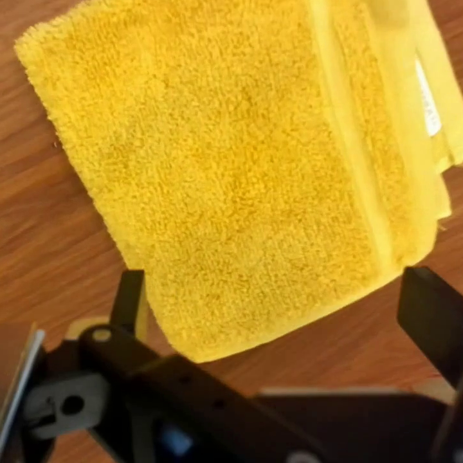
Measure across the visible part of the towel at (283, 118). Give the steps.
Actual size ≈ 18.2 cm
Endpoints: (98, 210), (426, 48)
Apparent size = √((426 − 98)² + (210 − 48)²) = 366 px
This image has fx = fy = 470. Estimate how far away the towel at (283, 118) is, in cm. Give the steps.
Distance from the camera = focal length × actual size ÷ apparent size = 470 × 18.2 ÷ 366 = 23.4 cm
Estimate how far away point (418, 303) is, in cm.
14.7
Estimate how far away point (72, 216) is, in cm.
24.8
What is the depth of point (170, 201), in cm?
24.3
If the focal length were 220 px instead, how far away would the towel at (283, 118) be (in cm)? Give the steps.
Distance from the camera = focal length × actual size ÷ apparent size = 220 × 18.2 ÷ 366 = 10.9 cm
